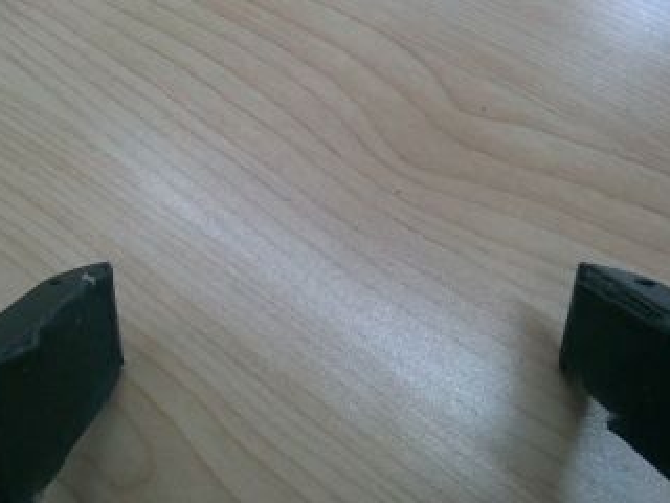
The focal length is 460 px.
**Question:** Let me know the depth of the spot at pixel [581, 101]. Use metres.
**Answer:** 0.136 metres

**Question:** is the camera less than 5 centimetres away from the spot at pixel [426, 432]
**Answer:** no

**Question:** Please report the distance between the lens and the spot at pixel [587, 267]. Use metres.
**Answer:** 0.084 metres

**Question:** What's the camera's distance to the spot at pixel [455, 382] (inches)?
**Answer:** 3.9 inches

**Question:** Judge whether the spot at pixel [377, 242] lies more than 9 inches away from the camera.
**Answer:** no

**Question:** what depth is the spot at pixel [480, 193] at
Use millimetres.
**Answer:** 121 millimetres

